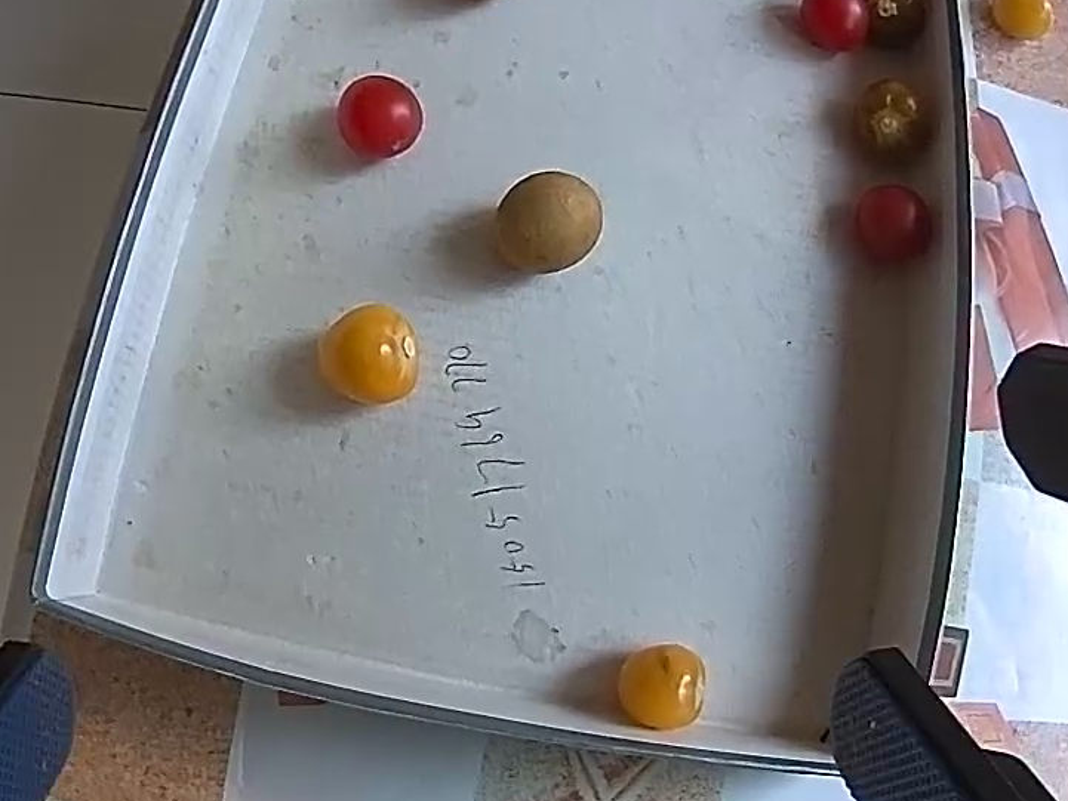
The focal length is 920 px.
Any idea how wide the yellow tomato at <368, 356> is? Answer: 0.024 m
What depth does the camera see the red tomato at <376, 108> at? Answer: 0.231 m
